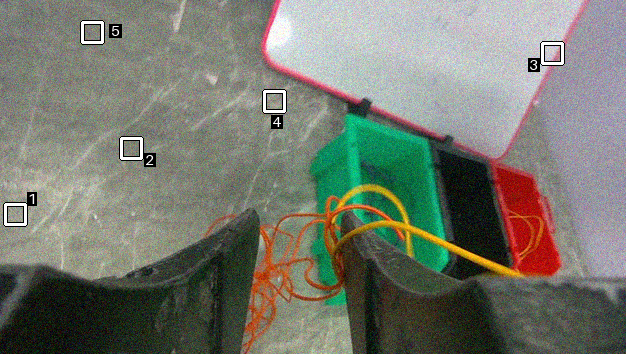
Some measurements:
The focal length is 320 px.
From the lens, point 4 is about 0.38 m away.
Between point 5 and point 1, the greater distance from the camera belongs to point 5.
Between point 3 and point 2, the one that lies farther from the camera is point 3.
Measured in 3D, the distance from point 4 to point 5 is 0.19 m.
